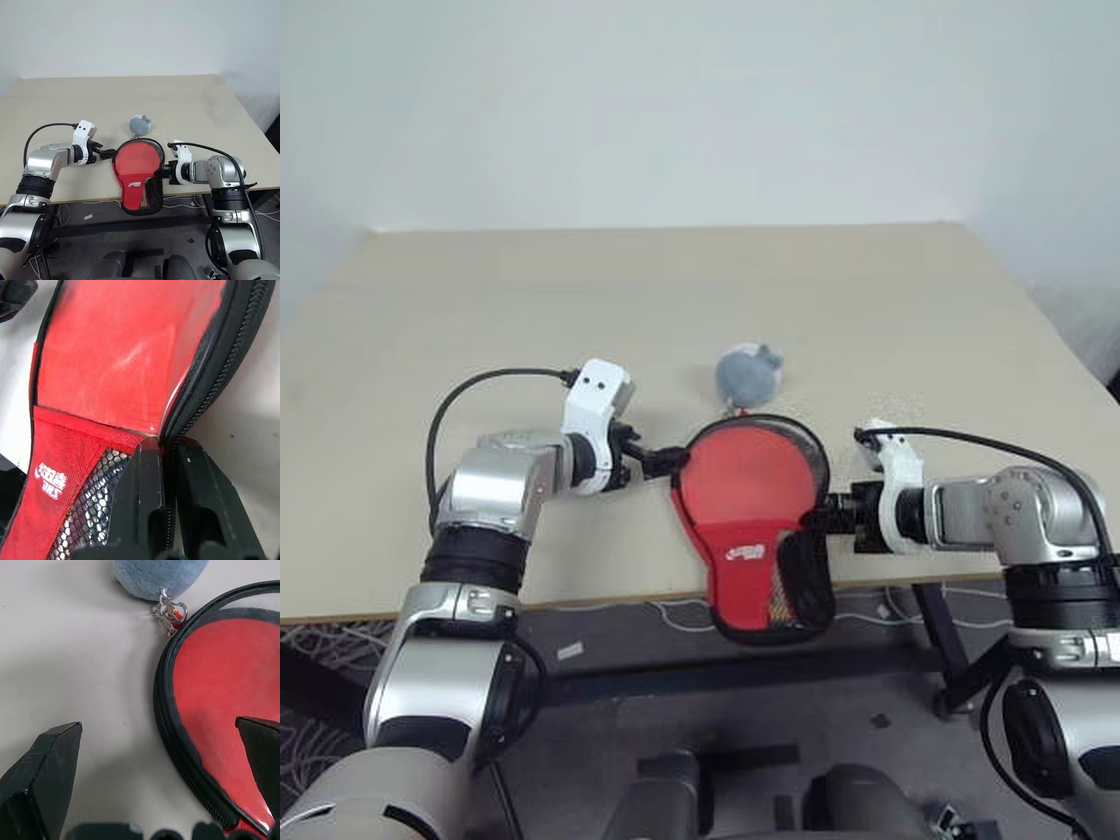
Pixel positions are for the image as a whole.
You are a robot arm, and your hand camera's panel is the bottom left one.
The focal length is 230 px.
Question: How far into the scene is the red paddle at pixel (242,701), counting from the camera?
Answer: approx. 14.3 cm

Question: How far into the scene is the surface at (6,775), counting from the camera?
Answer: approx. 6.1 cm

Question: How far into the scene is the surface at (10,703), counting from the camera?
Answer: approx. 13.9 cm

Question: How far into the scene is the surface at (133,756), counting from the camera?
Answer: approx. 13.4 cm

